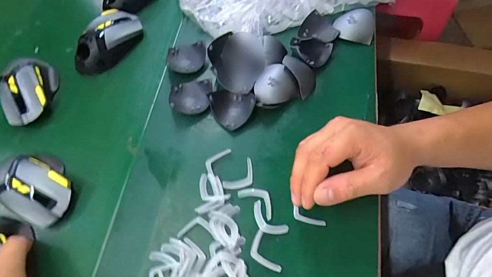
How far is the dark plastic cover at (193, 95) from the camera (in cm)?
39.8
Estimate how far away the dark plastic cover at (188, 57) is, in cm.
43.5
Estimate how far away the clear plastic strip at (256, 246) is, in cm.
32.4
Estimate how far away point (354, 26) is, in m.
0.435
